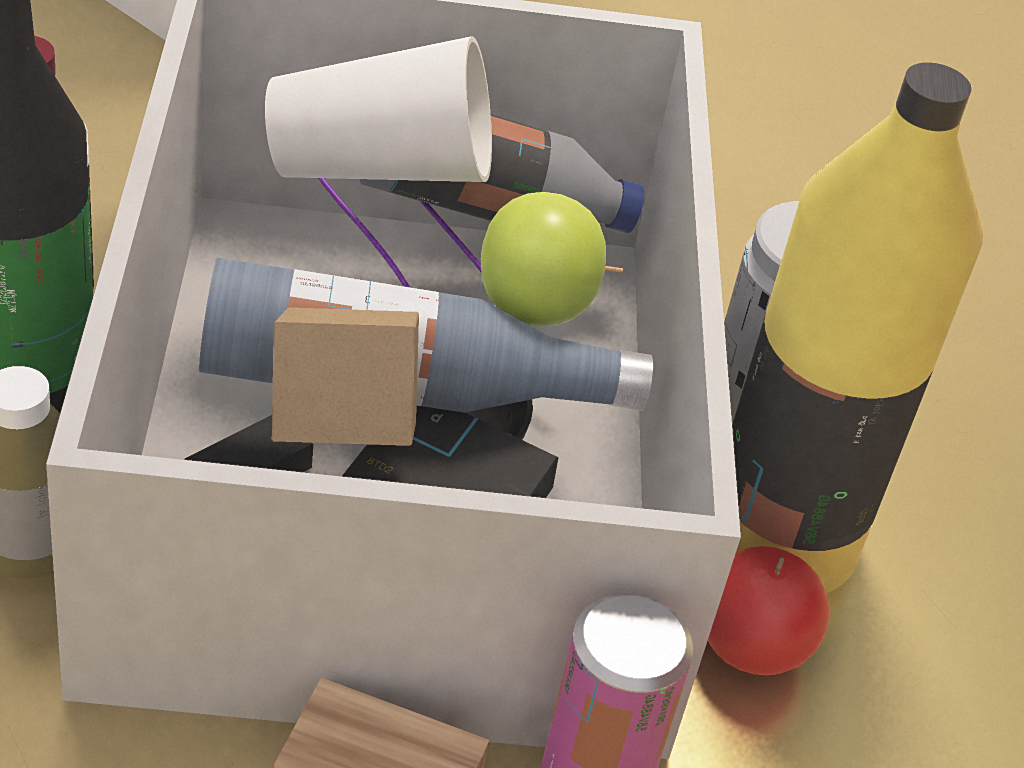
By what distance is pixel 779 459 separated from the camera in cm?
95.9

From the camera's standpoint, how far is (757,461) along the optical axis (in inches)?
38.28

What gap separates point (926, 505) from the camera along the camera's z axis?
1.09 metres

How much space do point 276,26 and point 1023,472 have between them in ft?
1.69

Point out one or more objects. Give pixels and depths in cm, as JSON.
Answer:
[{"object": "cup", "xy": [385, 117], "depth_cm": 98.4}, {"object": "bottle", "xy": [856, 328], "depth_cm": 88.6}]

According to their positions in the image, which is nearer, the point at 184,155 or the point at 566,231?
the point at 566,231

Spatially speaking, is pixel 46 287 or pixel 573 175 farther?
pixel 573 175

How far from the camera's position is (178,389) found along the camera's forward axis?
1.07 meters

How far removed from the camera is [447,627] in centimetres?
86.9

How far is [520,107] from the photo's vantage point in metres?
1.14

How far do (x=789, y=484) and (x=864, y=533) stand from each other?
0.07 metres

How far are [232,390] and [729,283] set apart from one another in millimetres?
332

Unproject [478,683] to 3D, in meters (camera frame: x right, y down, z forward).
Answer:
(-0.016, 0.143, 0.899)

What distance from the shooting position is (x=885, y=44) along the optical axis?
1.43 metres

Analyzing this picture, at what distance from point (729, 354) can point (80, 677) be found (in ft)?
1.28

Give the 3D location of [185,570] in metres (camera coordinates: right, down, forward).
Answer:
(-0.147, 0.084, 0.846)

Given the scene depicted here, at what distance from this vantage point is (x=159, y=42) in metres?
1.31

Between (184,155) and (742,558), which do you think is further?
(184,155)
